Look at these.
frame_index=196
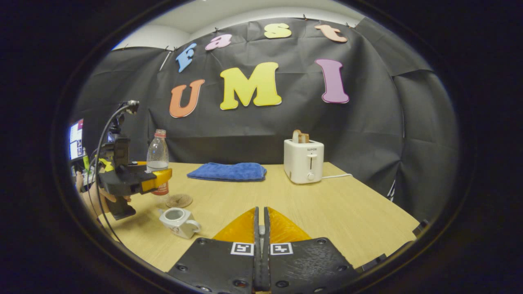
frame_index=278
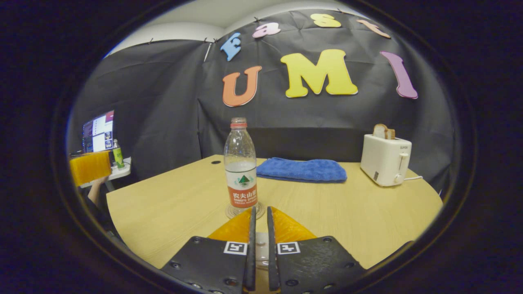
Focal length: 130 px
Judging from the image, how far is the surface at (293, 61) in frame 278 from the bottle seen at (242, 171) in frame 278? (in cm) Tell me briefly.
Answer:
Approximately 73.9 centimeters.
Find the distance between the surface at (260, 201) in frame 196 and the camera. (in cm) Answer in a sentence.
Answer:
I'd say 38.7 centimeters.
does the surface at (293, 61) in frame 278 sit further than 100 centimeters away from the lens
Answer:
nope
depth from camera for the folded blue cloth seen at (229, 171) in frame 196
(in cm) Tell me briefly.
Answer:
61.2 centimeters or so.
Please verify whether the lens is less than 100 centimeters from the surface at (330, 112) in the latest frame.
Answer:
yep
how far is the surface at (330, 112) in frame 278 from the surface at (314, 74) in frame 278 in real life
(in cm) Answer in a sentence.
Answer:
My estimate is 24.8 centimeters.
